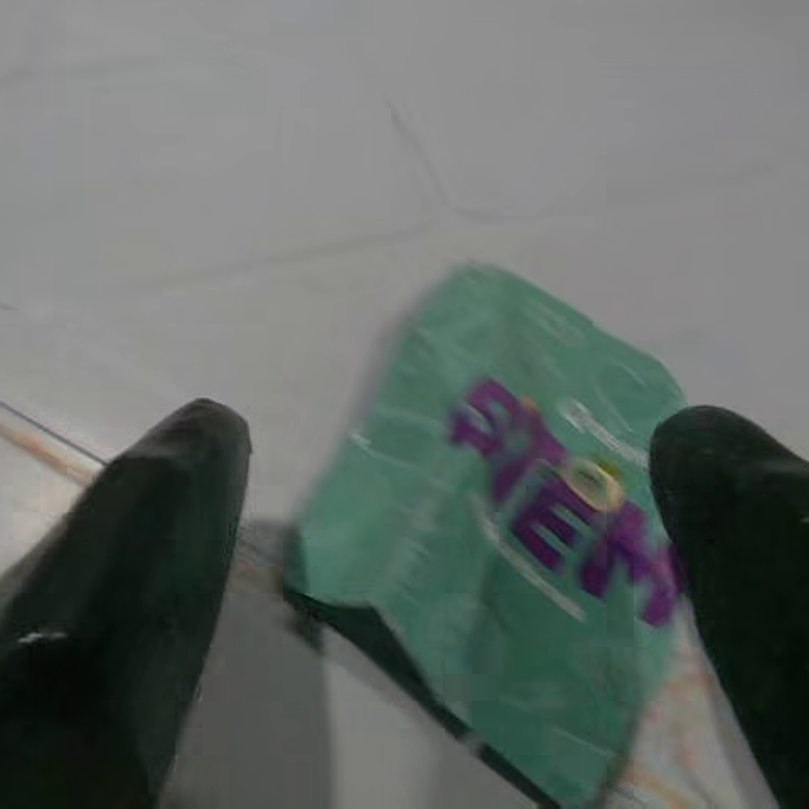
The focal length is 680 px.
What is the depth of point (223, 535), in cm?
8.6
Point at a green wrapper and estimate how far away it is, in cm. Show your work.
Location: (526, 508)
Edges: (342, 439), (677, 621)
Apparent size = √((677 − 342)² + (621 − 439)²) = 381 px
Physical size ≈ 6.6 cm
Depth = focal length × physical size ÷ apparent size = 680 × 6.6 ÷ 381 = 11.8 cm
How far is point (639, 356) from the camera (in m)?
0.15
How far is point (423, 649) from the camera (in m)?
0.10
